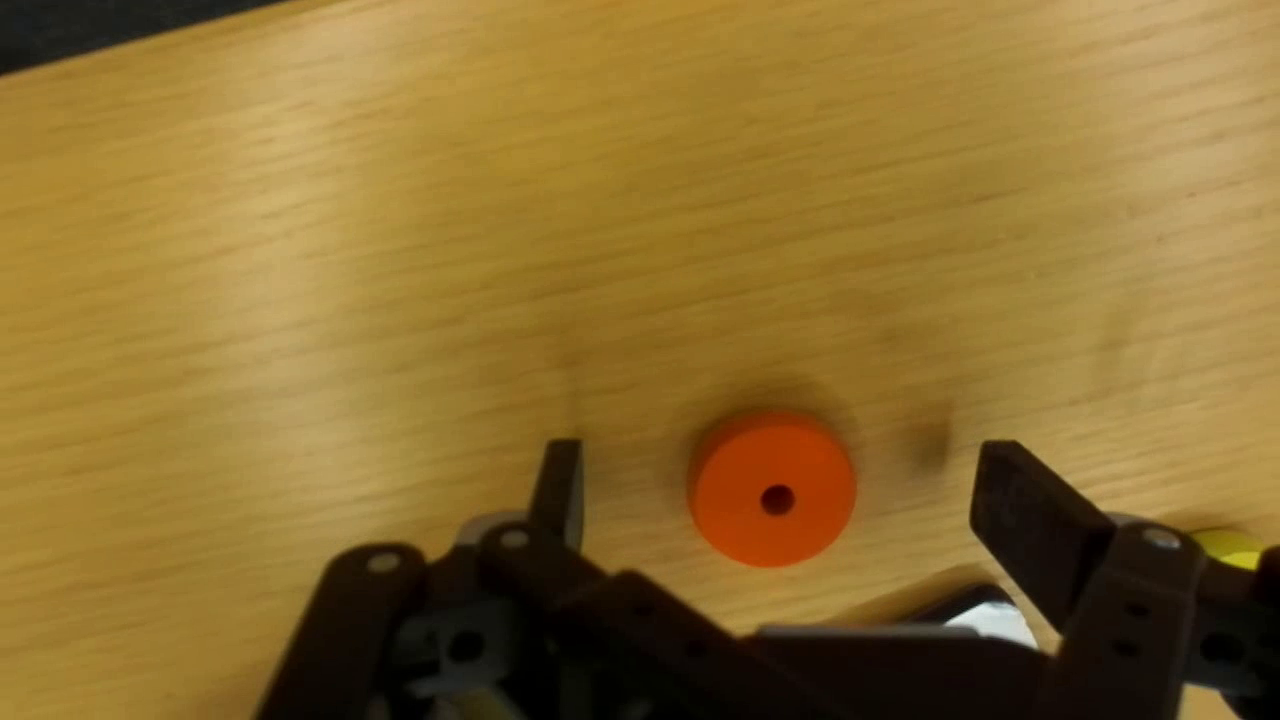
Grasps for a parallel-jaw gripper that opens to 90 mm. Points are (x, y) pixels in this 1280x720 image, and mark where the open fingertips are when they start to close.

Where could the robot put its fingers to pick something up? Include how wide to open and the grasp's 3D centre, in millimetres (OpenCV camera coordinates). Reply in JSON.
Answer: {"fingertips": [[645, 523], [892, 439]], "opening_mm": 59, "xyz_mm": [28, 27, 166]}

